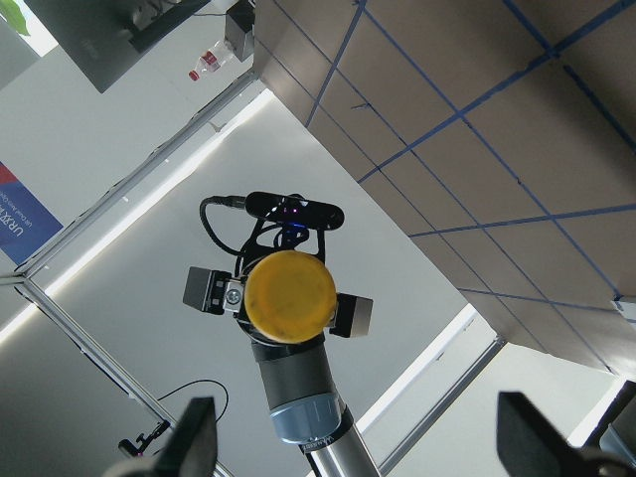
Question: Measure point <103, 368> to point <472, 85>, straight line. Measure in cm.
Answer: 115.6

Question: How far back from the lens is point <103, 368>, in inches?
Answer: 49.3

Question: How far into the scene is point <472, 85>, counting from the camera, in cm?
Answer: 69.3

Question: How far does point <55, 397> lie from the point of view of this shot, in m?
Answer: 2.296

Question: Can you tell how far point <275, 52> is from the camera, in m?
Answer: 1.189

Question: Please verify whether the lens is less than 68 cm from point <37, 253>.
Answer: no

